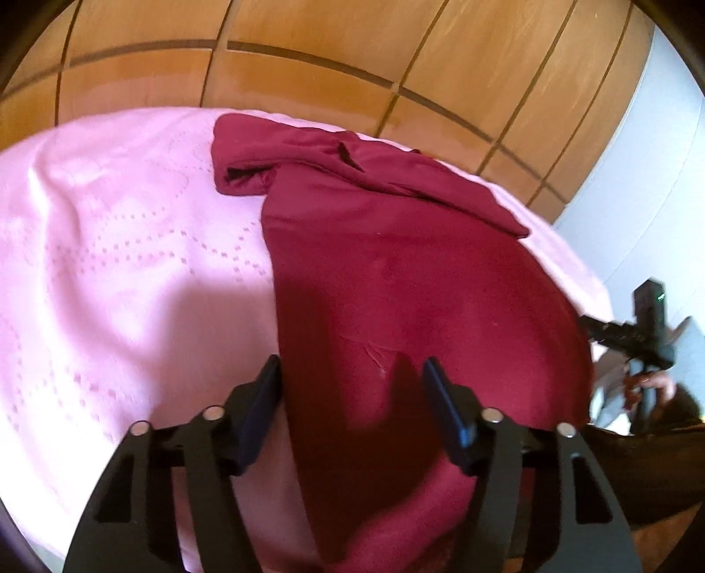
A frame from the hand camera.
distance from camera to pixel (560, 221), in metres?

1.065 meters

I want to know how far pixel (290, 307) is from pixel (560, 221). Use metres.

1.508 meters

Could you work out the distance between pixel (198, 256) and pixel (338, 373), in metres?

0.098 meters

